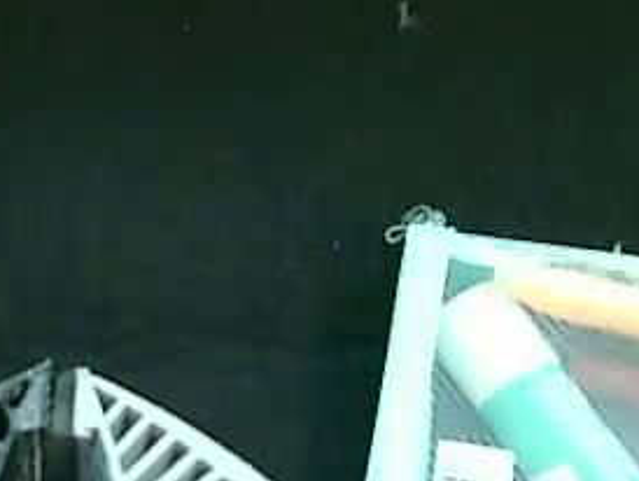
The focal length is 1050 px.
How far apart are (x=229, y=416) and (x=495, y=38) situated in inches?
4.91

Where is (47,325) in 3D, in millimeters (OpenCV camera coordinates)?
(-69, 22, 264)

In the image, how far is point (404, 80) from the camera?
289mm

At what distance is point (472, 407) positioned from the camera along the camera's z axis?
0.253 metres

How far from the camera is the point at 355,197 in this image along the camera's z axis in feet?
0.897

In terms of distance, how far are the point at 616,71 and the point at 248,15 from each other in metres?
0.101

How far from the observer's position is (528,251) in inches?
10.47

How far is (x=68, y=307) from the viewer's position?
0.873ft

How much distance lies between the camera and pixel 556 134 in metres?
0.276

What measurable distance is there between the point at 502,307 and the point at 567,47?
74 mm

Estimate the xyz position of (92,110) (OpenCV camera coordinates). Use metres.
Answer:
(-0.065, -0.037, 0.298)

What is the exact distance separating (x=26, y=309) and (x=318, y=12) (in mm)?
118

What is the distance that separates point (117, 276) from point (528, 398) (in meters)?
0.104

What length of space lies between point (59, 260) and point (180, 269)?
0.112ft

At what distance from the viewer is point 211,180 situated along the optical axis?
28.0cm

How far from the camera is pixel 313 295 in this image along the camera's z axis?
262mm

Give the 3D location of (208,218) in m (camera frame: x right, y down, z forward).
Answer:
(-0.029, -0.006, 0.275)

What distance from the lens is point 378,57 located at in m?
0.294
